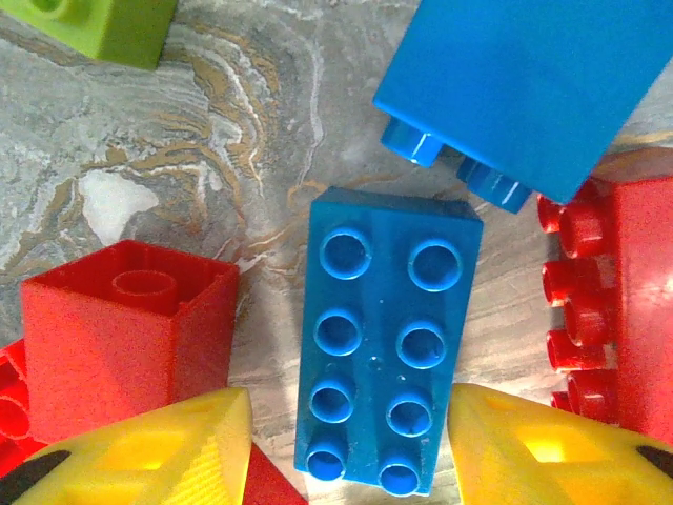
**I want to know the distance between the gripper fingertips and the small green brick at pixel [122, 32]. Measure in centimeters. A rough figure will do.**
9

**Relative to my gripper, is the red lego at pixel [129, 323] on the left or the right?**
left

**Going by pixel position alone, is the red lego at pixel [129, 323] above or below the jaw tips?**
above

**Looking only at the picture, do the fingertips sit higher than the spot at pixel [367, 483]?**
yes

